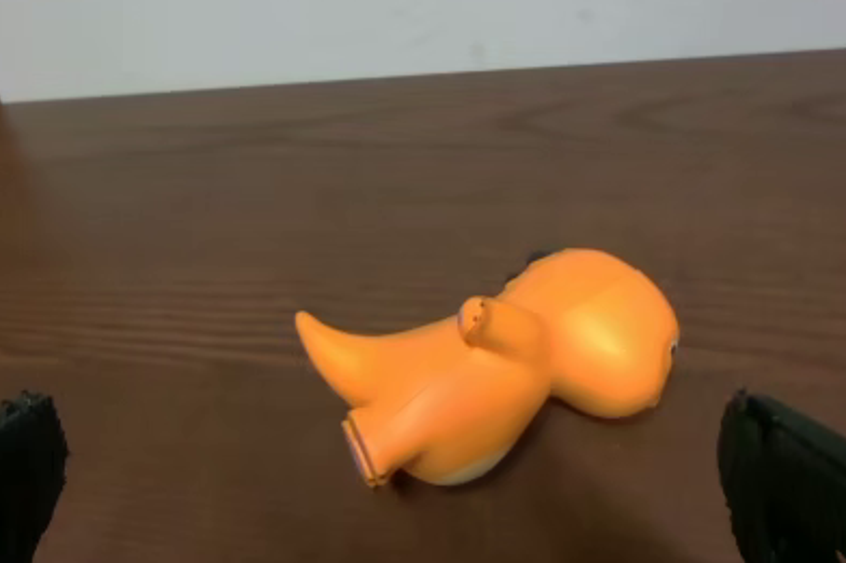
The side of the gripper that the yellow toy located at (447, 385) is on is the right.
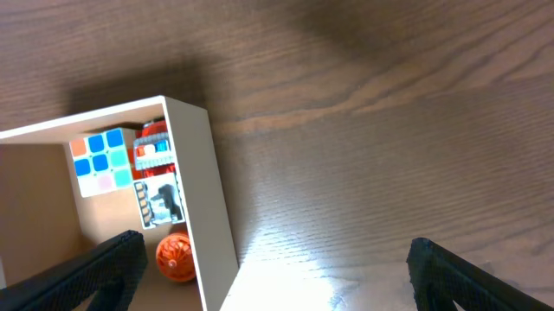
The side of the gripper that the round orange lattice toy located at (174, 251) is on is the left.
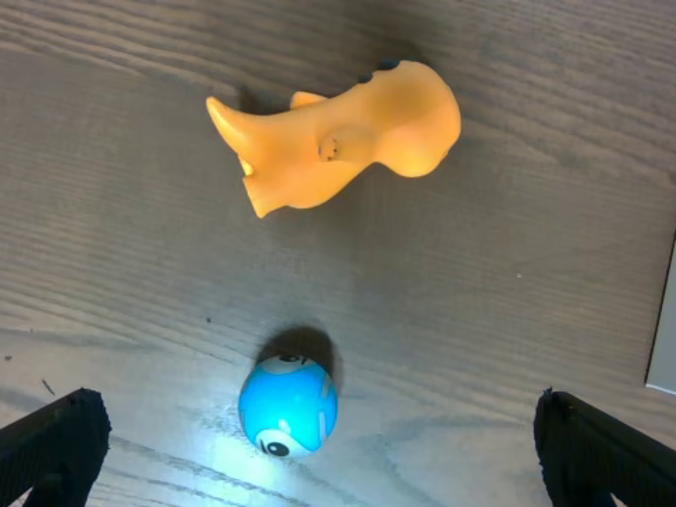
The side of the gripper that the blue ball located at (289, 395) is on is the left.
